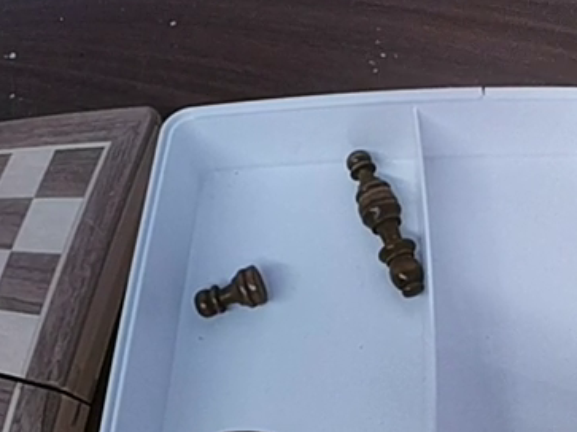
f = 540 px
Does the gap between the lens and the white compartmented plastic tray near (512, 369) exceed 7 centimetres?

yep

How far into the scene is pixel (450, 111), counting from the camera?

Its depth is about 21.3 centimetres.

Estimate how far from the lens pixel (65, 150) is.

That's 25.6 centimetres.

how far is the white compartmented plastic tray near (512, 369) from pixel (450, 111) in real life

Straight line: 10.4 centimetres.

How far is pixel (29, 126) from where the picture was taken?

Roughly 27.5 centimetres from the viewpoint.

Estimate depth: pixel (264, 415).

18.8 centimetres or so.

